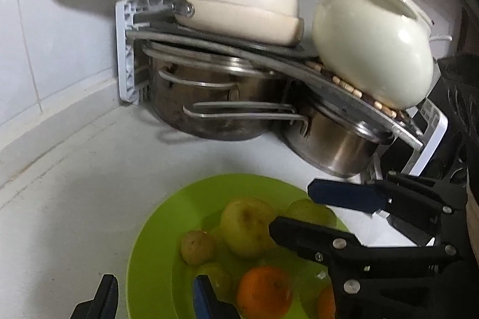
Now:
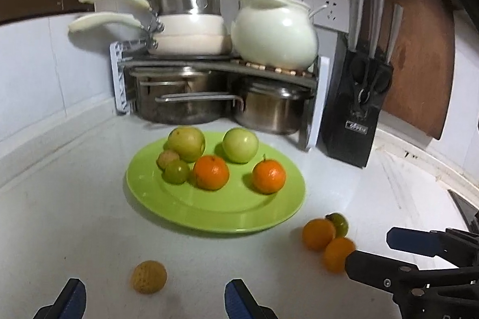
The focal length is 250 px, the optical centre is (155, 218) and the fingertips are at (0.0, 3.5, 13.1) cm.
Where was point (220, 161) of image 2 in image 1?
[285, 283]
